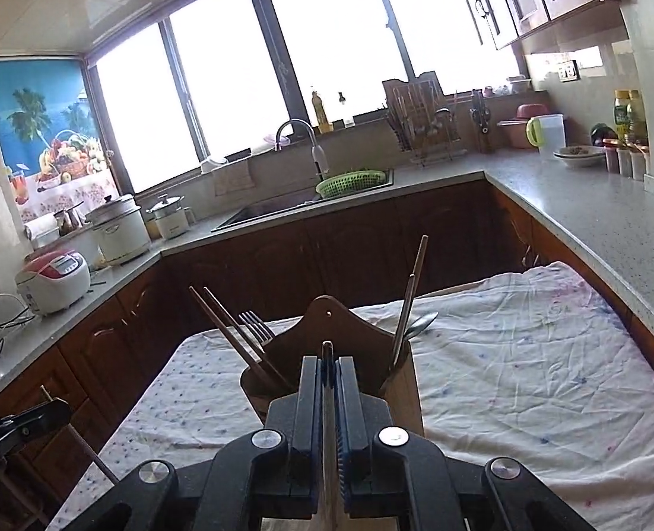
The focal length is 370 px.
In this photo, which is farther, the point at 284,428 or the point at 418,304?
the point at 418,304

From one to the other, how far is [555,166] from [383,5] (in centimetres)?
127.3

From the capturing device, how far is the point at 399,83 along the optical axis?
1476mm

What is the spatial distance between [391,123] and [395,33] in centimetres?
58.5

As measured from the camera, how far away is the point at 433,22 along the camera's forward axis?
60.35 inches

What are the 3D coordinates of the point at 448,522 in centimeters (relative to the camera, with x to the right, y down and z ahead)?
(2.2, 4.5, 5.0)

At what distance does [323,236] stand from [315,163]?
0.52 meters

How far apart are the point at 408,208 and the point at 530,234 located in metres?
0.51

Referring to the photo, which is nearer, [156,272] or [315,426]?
[315,426]

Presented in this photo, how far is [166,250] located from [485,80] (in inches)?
69.07

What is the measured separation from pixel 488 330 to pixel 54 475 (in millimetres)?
1175

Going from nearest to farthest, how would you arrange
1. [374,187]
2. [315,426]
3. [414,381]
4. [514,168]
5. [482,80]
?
[315,426] → [414,381] → [514,168] → [374,187] → [482,80]

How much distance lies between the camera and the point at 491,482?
60 millimetres

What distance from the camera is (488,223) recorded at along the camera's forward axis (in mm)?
1186

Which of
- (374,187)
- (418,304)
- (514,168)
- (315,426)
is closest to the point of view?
(315,426)

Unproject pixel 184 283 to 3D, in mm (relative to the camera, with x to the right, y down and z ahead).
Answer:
(-619, 77, 1502)

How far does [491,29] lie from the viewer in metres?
1.17

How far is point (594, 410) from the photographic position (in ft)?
0.89

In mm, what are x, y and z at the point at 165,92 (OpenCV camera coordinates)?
(-959, -1043, 1857)

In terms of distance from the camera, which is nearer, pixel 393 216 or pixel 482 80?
pixel 393 216

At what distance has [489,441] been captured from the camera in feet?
0.98

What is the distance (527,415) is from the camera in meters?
0.31

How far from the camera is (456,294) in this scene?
1.855 ft
